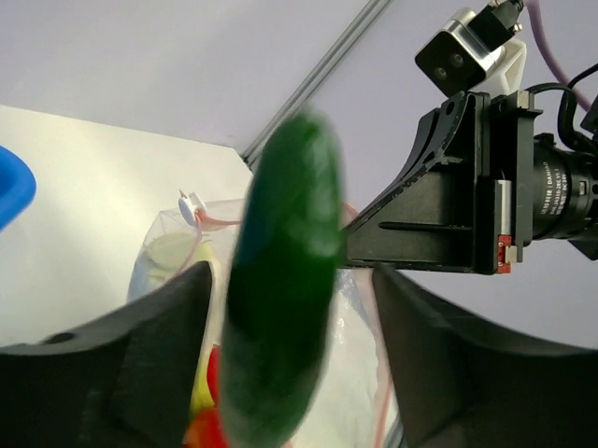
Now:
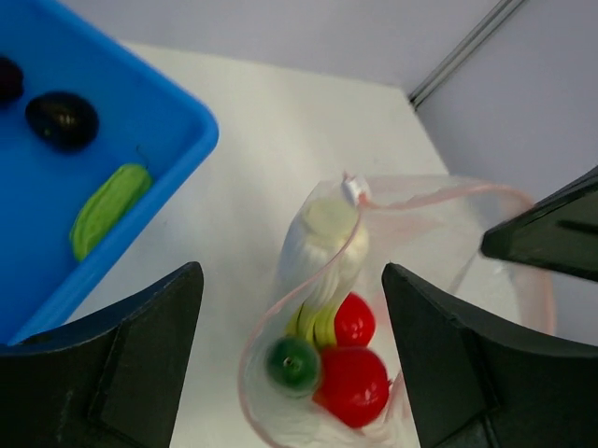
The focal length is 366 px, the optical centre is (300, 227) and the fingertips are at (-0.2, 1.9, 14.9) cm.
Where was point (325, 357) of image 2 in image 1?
[198, 417]
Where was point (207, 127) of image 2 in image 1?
[20, 178]
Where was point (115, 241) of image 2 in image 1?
out of view
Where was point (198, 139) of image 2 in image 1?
[7, 191]
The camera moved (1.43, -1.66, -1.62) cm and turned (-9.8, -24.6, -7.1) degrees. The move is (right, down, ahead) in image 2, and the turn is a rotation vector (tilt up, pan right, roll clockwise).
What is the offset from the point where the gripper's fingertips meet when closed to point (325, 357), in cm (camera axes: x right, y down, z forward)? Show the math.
Match in image 1: (198, 417)
Lens distortion: too large to triangulate
Depth by eye: about 34.4 cm
Right of the camera = (x - centre x) * depth / focal length = (325 - 300) * 34.4 / 366 = 2.3 cm
Down from the camera = (y - centre y) * depth / focal length = (357 - 227) * 34.4 / 366 = 12.2 cm
From the fingertips = (right, down, depth) - fingertips = (2.3, 12.2, 34.4) - (-0.2, 1.9, 14.9) = (2.5, 10.3, 19.5) cm
Would the fingertips close on that exact spot? no
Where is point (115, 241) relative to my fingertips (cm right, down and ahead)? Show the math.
Match in image 1: out of view, so can't triangulate
Depth by eye: about 27.0 cm
Right of the camera: about -13.8 cm
Down from the camera: about 1.0 cm
From the fingertips = (right, down, depth) - fingertips = (-13.8, 1.0, 27.0) - (-0.2, 1.9, 14.9) = (-13.6, -0.9, 12.1) cm
Would the fingertips close on that exact spot? no
